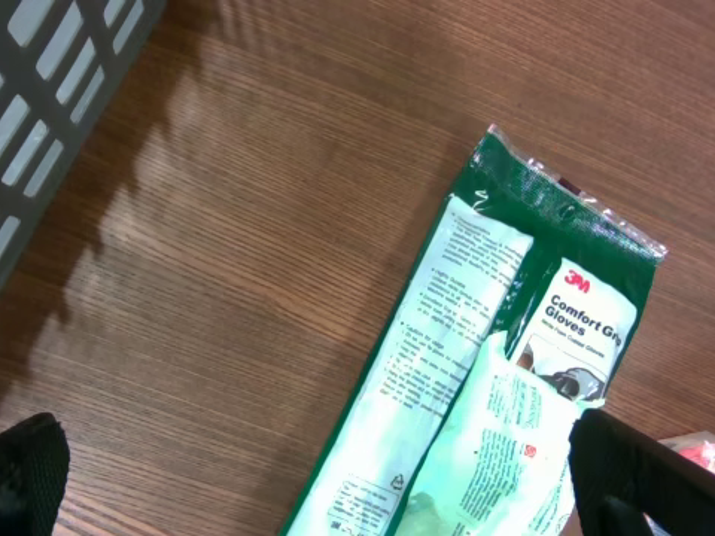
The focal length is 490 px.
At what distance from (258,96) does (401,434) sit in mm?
197

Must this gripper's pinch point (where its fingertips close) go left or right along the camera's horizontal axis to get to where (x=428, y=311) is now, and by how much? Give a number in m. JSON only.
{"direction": "right", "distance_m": 0.045}

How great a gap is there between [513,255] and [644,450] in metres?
0.20

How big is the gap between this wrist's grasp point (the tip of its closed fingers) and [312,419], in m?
0.17

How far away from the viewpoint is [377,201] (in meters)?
0.28

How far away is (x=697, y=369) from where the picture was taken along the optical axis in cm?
30.8

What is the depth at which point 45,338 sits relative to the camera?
0.23 m

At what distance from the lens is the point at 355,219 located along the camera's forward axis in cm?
27.1

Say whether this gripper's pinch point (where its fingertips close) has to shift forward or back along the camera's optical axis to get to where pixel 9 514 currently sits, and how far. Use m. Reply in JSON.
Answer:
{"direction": "back", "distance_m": 0.020}

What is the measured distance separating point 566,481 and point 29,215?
29.7cm

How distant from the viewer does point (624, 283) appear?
0.29m

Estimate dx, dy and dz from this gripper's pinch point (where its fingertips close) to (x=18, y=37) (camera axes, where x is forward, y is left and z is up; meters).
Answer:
(0.039, 0.091, 0.102)

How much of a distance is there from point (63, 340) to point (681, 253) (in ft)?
1.19

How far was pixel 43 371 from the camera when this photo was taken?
22.9 centimetres

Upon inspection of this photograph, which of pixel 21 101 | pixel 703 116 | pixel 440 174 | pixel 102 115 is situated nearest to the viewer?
pixel 21 101

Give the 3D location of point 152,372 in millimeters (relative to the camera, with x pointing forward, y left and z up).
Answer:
(240, 105, -54)

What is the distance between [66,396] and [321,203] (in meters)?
0.17

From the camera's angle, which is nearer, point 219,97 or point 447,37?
point 219,97

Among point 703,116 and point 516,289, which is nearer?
point 516,289

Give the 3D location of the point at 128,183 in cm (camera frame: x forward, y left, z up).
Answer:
(24.6, 12.1, 4.4)

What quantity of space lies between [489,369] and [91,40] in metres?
0.24

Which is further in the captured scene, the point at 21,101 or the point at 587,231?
the point at 587,231

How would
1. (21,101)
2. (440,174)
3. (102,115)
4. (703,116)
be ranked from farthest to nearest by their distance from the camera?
(703,116), (440,174), (102,115), (21,101)

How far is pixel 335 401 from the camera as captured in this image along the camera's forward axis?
0.847ft

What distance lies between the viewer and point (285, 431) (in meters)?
0.25

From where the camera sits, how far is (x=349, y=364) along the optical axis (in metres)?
0.26

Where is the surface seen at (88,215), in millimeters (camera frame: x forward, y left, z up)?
(240, 140, 27)
